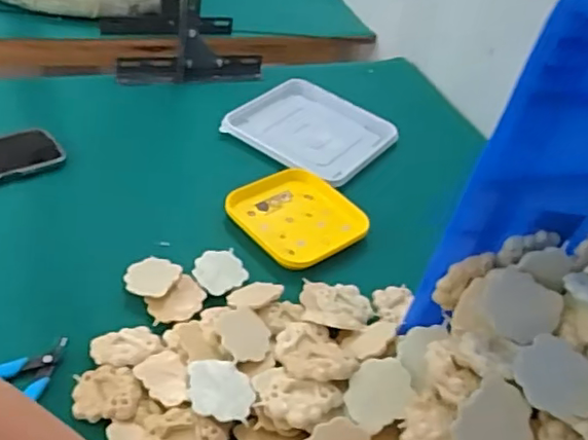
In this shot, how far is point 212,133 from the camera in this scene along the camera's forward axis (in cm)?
89.4

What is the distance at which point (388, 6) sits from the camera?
204.5 centimetres

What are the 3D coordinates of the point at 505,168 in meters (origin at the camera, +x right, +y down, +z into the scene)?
(0.163, -0.040, 0.475)

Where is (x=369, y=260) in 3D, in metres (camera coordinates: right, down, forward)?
(0.094, 0.051, 0.767)

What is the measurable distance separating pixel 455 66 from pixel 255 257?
1501 mm

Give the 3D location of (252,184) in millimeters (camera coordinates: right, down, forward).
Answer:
(-54, -46, 801)

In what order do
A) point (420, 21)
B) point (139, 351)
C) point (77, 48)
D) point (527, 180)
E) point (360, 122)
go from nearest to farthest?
point (527, 180) → point (139, 351) → point (360, 122) → point (77, 48) → point (420, 21)

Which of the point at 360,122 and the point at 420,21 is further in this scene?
the point at 420,21

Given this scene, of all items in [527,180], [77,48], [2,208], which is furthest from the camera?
[77,48]

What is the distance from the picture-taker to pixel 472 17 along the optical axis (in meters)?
1.89

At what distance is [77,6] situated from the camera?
1090mm

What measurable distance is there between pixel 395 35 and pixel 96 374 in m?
1.77

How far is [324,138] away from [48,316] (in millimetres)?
488

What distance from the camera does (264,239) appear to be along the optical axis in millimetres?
745

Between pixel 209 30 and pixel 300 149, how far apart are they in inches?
15.69

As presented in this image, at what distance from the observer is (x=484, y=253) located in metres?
0.53

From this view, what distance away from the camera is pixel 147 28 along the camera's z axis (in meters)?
1.13

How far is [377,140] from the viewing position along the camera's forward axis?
37.00 inches

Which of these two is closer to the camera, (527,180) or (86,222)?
(527,180)

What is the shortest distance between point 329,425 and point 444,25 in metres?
1.71

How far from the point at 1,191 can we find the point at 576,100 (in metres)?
0.63

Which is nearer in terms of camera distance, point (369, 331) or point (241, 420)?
point (241, 420)

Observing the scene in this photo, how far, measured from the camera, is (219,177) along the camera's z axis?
80.7cm
